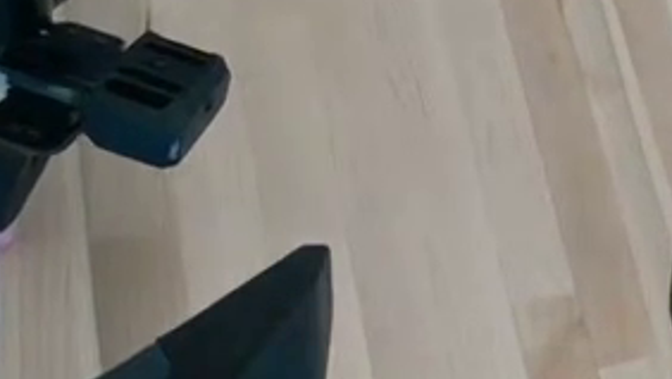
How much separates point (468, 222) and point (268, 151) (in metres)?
0.132

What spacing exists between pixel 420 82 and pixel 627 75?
0.527 feet

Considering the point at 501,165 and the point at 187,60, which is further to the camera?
the point at 501,165

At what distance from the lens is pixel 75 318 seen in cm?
38.0

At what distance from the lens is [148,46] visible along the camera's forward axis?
285 millimetres

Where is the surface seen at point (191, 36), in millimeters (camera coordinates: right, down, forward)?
(-87, -94, 483)

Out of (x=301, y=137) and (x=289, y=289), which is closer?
(x=289, y=289)

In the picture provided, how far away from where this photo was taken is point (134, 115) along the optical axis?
256 millimetres

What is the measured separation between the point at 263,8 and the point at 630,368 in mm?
327

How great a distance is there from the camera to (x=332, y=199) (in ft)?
1.540

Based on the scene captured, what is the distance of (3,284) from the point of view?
37.9cm

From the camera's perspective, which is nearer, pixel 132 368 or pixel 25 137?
pixel 132 368

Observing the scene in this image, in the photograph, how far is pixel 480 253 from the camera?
477mm

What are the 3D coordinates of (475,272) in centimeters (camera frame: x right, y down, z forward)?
(8.7, 5.1, 47.3)

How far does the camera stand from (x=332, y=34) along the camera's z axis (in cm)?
50.3

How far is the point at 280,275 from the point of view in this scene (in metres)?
0.100

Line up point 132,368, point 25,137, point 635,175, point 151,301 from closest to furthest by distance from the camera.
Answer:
point 132,368 < point 25,137 < point 151,301 < point 635,175

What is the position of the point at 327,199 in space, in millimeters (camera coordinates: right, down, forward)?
(-4, 5, 469)

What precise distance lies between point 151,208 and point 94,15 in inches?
4.93

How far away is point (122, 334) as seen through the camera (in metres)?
0.425

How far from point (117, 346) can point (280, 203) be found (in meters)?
0.117

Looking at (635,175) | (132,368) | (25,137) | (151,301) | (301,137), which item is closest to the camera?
(132,368)

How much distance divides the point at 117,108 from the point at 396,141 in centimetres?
25.6
